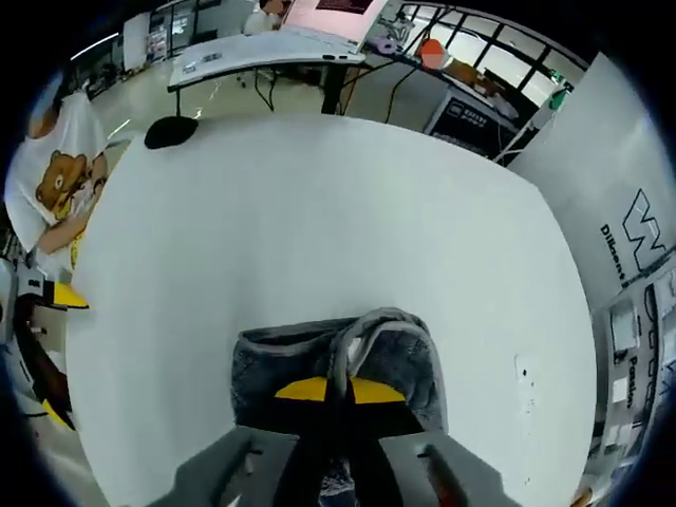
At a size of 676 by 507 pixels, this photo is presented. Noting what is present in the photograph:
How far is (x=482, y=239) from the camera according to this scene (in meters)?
0.29

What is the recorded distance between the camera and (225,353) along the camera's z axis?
158mm

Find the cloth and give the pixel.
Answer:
[396, 349]

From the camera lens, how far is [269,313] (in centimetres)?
18.1

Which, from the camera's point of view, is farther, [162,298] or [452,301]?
[452,301]

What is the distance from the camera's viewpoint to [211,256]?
188mm

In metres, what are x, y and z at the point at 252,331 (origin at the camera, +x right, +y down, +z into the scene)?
(-0.072, 0.050, 0.171)

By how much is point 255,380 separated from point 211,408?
5.6cm

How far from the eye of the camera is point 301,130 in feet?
0.98

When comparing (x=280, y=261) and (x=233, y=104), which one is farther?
(x=233, y=104)

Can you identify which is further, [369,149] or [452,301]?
[369,149]

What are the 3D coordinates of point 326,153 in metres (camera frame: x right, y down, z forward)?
(-0.018, -0.167, 0.284)

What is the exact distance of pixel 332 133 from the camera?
0.31 meters

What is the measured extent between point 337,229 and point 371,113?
162.4cm

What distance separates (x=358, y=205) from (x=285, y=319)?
6.10 inches

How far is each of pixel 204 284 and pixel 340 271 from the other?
13.0cm

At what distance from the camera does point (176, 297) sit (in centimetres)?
16.3

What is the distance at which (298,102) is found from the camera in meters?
1.66
